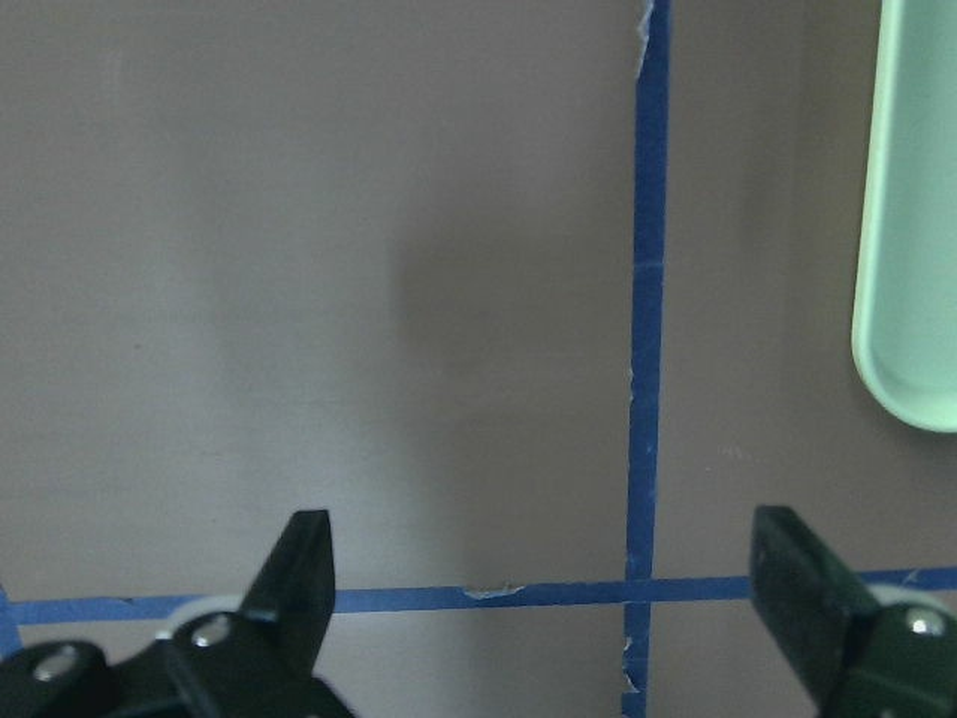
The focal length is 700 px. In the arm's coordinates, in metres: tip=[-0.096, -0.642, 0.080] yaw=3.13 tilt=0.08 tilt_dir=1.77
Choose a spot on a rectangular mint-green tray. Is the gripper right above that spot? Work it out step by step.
Rectangular mint-green tray: pixel (905, 302)
Spot straight below the gripper: (526, 408)
Gap right in the picture ≈ 0.119 m
Gap up in the picture ≈ 0.034 m
Picture right, in the arm's axes = (cos(yaw), sin(yaw)) = (cos(3.13), sin(3.13)) = (-1.000, 0.012)
Picture up, in the arm's axes = (-sin(yaw), cos(yaw)) = (-0.012, -1.000)
Move = gap right · picture right + gap up · picture up = 0.119 · (-1.000, 0.012) + 0.034 · (-0.012, -1.000) = (-0.119, -0.033) m
Target = tip + move = (-0.096, -0.642) + (-0.119, -0.033) = (-0.215, -0.675) m
Distance to move = √((-0.119)² + (-0.033)²) = 0.123 m
Lined up (within 0.02 m)? 0.123 ≥ 0.02, so no
